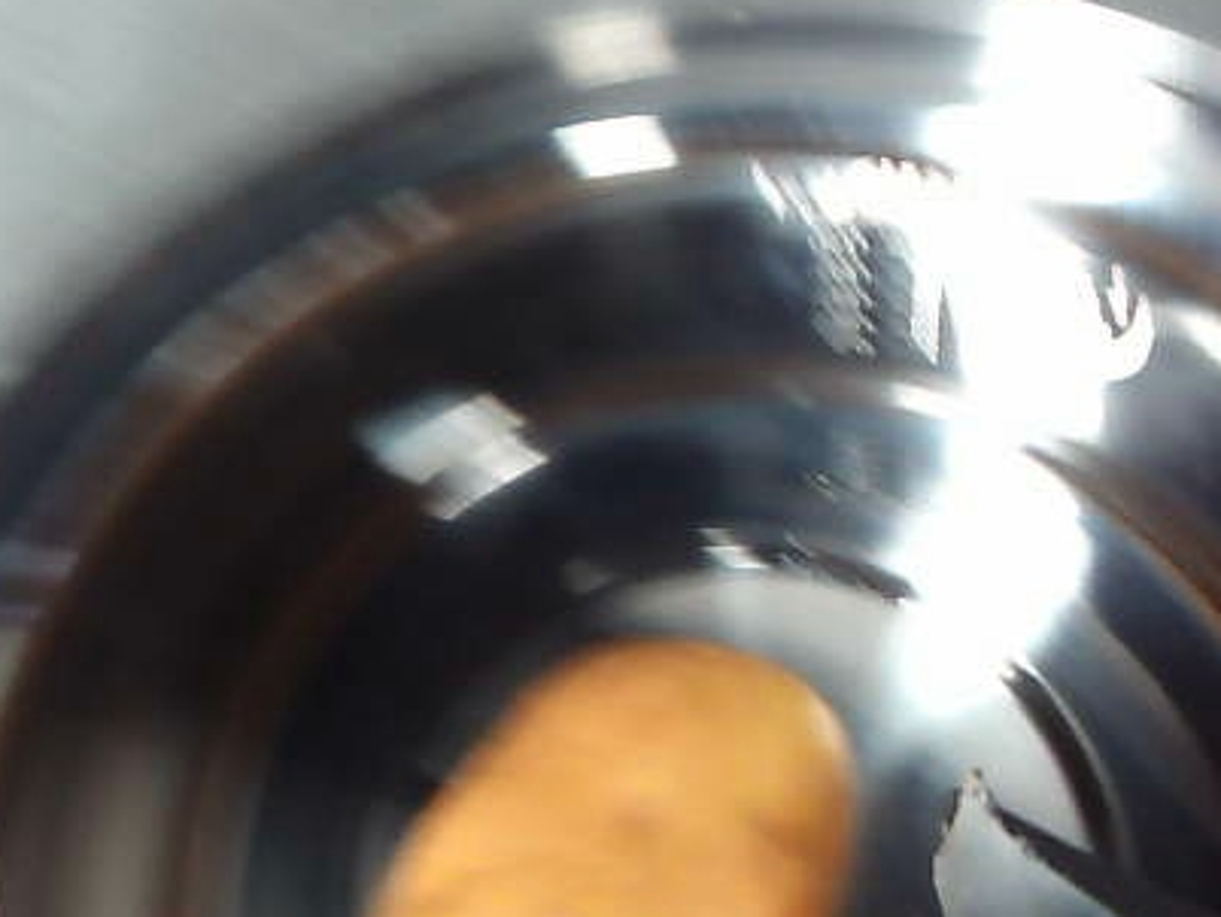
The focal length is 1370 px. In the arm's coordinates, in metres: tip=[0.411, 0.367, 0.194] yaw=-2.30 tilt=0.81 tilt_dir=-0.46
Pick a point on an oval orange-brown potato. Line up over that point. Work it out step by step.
Oval orange-brown potato: at (602, 912)
Spot straight below the gripper: (577, 915)
Gap right in the picture ≈ 0.003 m
Gap up in the picture ≈ 0.000 m
Picture right, in the arm's axes = (cos(yaw), sin(yaw)) = (cos(-2.30), sin(-2.30)) = (-0.666, -0.746)
Picture up, in the arm's axes = (-sin(yaw), cos(yaw)) = (0.746, -0.666)
Move = gap right · picture right + gap up · picture up = 0.003 · (-0.666, -0.746) + 0.000 · (0.746, -0.666) = (-0.002, -0.002) m
Goal = tip + move = (0.411, 0.367) + (-0.002, -0.002) = (0.409, 0.365) m
Length of the move = √((-0.002)² + (-0.002)²) = 0.003 m
Lined up before the move (within 0.02 m)? 0.003 < 0.02, so yes
